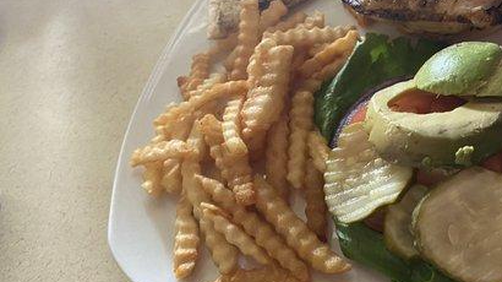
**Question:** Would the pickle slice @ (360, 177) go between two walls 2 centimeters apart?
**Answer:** no

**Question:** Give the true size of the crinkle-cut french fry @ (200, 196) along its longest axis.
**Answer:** about 7.6 centimeters

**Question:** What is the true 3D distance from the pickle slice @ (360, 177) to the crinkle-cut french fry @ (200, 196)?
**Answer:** about 8.9 centimeters

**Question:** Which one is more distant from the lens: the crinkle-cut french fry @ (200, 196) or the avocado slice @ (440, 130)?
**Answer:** the crinkle-cut french fry

